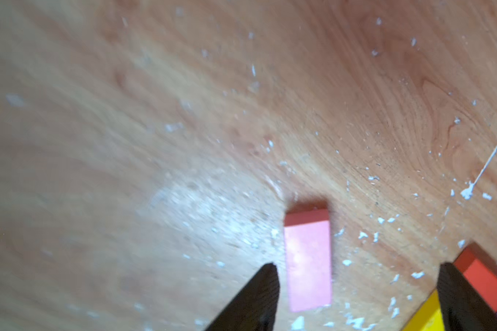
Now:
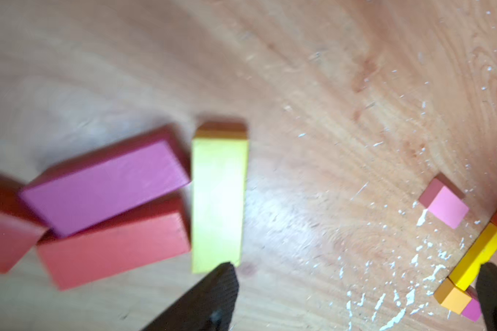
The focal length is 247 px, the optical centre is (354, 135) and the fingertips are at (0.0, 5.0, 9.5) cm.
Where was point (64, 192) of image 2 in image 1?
out of view
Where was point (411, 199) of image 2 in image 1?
[269, 223]
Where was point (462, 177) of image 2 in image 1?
[365, 196]
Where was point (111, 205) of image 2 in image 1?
out of view
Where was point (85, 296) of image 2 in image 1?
out of view
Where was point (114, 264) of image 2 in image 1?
out of view
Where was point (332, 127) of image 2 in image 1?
[74, 93]
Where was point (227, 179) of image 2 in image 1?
out of view
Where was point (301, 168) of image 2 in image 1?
[26, 154]
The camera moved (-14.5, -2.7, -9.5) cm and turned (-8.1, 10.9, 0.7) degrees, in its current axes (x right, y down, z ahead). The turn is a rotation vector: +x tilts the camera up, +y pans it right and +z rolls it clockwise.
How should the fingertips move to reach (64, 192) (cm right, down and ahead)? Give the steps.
Same point in image 1: out of view, so can't triangulate
Depth by eye ≈ 11.9 cm
Right of the camera ≈ -14.1 cm
Down from the camera ≈ 2.6 cm
Offset = (right, down, depth) − fingertips = (-14.1, 2.6, 11.9) − (0.0, 5.0, 9.5) = (-14.1, -2.4, 2.4) cm
Between the fingers? no
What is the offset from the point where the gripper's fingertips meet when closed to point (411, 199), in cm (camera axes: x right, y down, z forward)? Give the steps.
Same point in image 1: (269, 223)
Lens distortion: small
Without the rotation = (269, 223) rotated by (8.1, -10.9, -0.7) degrees = (218, 192)
Parallax in x = 218 − 411 = -193 px
Pixels from centre = 218 − 354 = -136 px
Depth = (focal length × move right − pixels from centre × move ahead) / parallax = (247 × (-14.5) − (-136) × (-9.5)) / (-193) = (-3581.5 − 1292) / (-193) = -4873.5 / (-193) = 25.3 cm
Right of the camera ≈ 5.8 cm
Down from the camera ≈ 6.1 cm
Offset = (right, down, depth) − fingertips = (5.8, 6.1, 25.3) − (0.0, 5.0, 9.5) = (5.8, 1.1, 15.8) cm
Between the fingers? no
